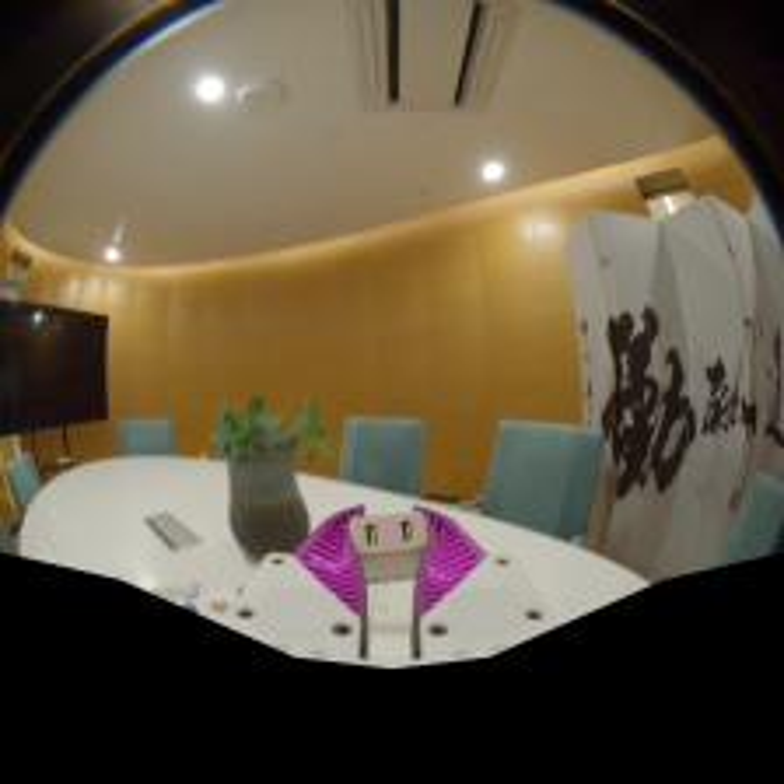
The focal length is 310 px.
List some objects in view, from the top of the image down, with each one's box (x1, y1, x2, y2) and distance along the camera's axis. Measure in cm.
- green potted plant: [210, 396, 332, 560], 57.6 cm
- teal chair: [340, 416, 424, 497], 155.7 cm
- teal chair: [119, 420, 175, 455], 150.9 cm
- teal chair: [480, 420, 606, 542], 101.2 cm
- gray vase: [228, 452, 308, 560], 57.8 cm

